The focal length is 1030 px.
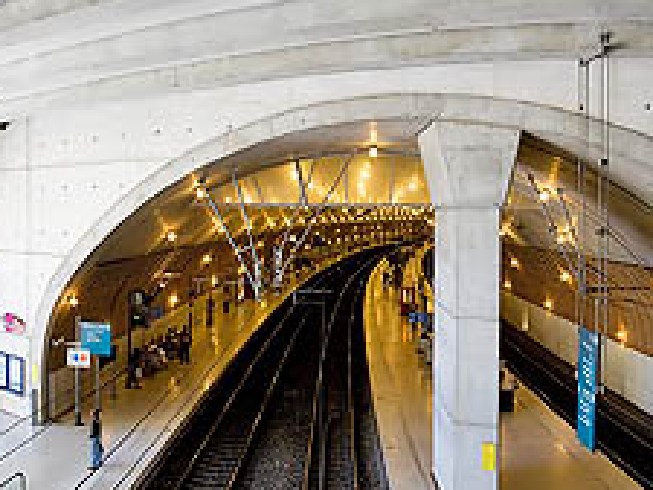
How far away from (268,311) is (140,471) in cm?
2793

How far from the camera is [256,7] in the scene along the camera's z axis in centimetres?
1100

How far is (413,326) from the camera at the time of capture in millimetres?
36471

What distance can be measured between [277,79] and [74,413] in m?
9.78

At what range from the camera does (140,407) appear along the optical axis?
70.5 ft

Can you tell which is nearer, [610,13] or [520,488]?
[610,13]

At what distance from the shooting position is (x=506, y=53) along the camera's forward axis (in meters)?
11.6

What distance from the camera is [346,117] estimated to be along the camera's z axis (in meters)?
14.1

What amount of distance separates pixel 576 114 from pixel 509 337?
69.3ft

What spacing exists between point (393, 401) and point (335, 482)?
6.30m

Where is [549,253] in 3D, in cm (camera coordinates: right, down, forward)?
(501, 19, 2226)

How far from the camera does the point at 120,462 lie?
1665 centimetres

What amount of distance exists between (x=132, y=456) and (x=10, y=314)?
504 cm

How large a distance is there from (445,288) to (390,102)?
257 cm

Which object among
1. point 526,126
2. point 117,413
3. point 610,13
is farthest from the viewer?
point 117,413

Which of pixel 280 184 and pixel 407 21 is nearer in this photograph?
pixel 407 21

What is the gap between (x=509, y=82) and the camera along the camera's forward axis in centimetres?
1316

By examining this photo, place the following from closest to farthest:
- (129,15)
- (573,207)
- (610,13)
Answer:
(610,13) → (129,15) → (573,207)

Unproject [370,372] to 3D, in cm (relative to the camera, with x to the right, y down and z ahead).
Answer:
(123, 324, 2606)

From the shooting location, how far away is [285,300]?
4816cm

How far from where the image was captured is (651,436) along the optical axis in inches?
771

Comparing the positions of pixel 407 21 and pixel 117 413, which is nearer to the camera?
pixel 407 21

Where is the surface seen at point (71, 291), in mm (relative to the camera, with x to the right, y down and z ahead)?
(-4589, 868, 19796)
